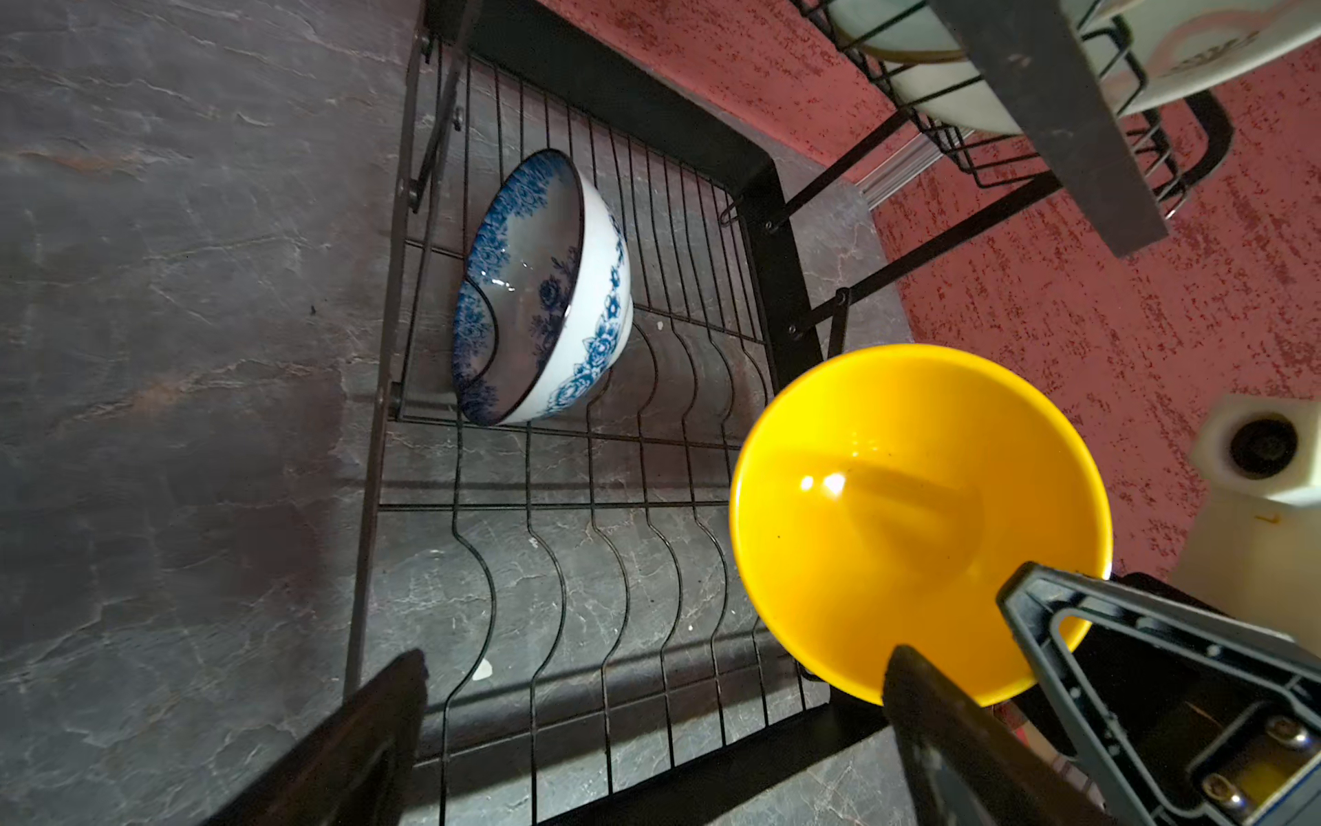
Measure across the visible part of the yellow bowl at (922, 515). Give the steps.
True size ≈ 11.4 cm
Opposite edges: (812, 673), (1017, 376)
Size in the image = √((1017 − 812)² + (673 − 376)²) = 361 px
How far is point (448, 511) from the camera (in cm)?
22.9
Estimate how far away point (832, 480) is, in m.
0.19
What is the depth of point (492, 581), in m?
0.23
